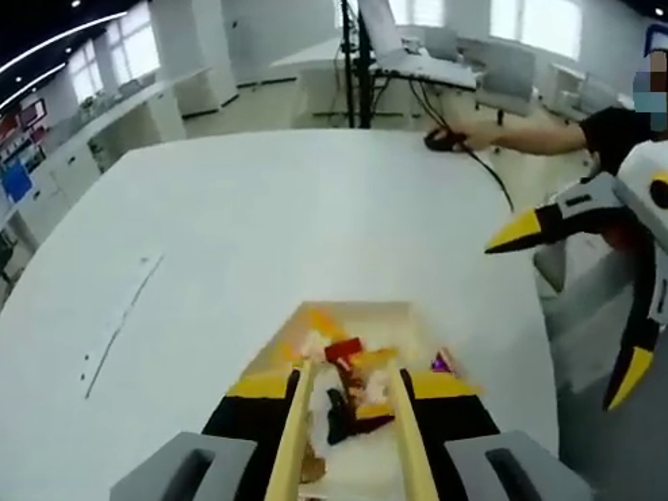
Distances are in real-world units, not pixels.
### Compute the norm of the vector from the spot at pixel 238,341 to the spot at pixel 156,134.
About 286.9 cm apart.

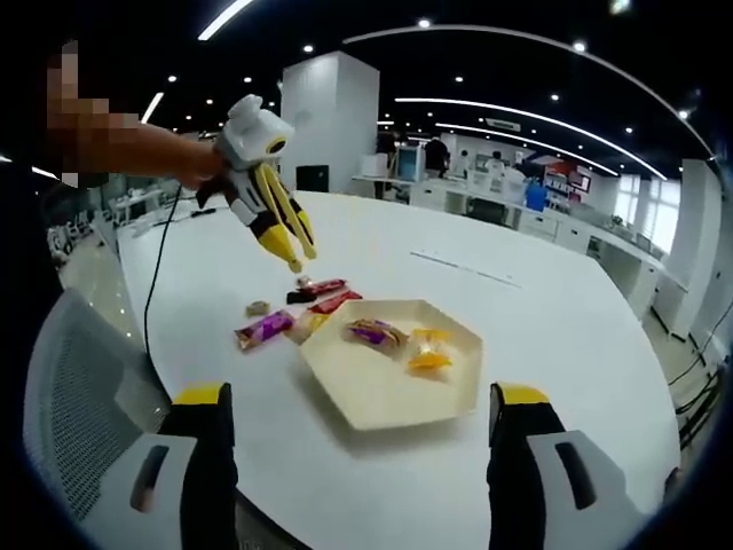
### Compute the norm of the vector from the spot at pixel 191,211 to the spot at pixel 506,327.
About 141.3 cm apart.

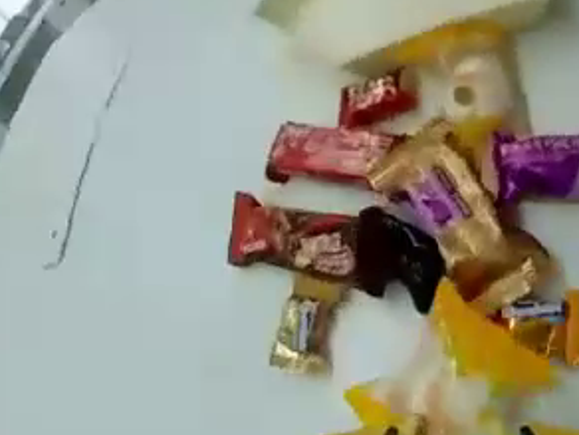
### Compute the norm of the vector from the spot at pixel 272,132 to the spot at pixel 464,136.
About 12.4 cm apart.

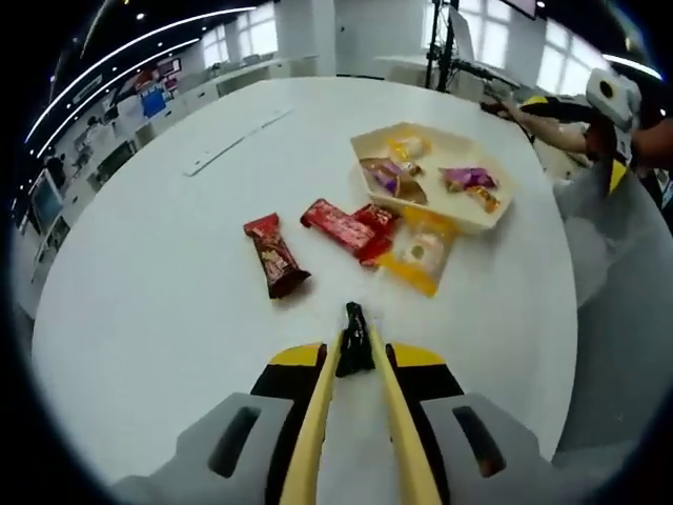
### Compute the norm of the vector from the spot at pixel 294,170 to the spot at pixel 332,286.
About 17.6 cm apart.

